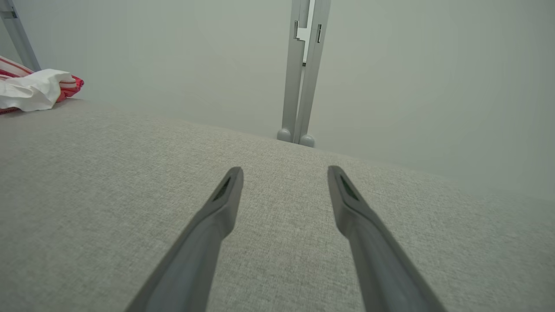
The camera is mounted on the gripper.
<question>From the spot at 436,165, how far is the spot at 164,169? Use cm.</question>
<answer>Approx. 59.5 cm.</answer>
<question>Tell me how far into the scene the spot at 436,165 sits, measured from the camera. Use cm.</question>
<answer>Approx. 52.3 cm.</answer>
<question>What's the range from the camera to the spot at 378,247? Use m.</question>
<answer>Approx. 0.066 m.</answer>
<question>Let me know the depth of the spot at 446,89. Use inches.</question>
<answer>Approx. 17.3 in.</answer>
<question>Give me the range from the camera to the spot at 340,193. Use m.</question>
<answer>Approx. 0.089 m.</answer>
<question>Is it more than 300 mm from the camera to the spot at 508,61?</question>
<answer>Yes.</answer>
